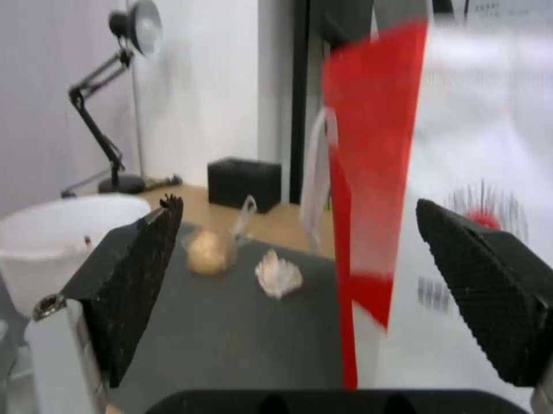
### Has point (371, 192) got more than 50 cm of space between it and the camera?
no

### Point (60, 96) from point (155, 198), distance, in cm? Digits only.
62.8

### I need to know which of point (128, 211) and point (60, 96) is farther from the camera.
point (60, 96)

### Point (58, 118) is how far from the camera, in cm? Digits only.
116.6

